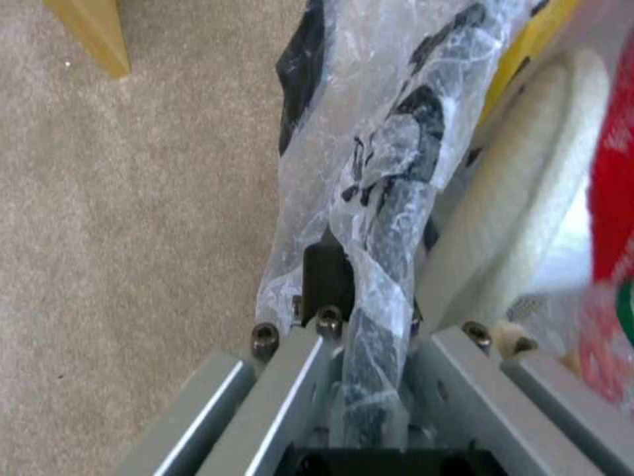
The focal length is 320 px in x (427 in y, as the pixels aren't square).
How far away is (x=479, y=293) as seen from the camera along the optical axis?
0.400ft

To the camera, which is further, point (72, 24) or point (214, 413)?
point (72, 24)

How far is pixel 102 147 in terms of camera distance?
0.448 meters

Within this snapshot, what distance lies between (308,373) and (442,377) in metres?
0.037

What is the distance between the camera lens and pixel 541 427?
0.068m

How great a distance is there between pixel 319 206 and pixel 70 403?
44.1 centimetres

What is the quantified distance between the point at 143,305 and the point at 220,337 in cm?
10.9

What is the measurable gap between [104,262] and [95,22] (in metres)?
0.227

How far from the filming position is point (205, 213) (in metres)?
0.439

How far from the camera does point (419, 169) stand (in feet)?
0.341

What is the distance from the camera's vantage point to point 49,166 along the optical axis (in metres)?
0.444

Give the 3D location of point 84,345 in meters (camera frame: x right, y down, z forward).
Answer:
(-0.305, 0.104, 0.420)

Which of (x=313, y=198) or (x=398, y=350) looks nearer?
(x=398, y=350)

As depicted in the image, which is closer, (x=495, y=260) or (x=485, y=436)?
(x=485, y=436)

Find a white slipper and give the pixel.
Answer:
[528,198]

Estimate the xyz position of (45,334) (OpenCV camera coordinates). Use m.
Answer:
(-0.360, 0.094, 0.421)

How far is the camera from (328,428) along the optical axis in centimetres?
9.7

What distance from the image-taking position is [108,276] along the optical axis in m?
0.429
